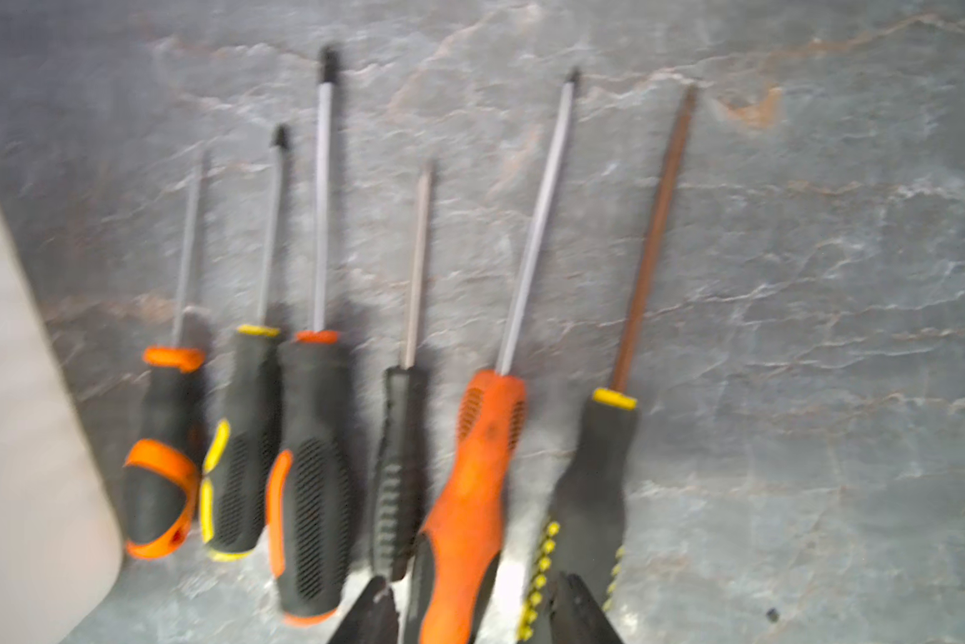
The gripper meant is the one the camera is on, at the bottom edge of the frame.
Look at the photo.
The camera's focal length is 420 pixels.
Looking down the gripper's axis, the fingertips are behind the orange-handled screwdriver at (471, 469) by 49mm.
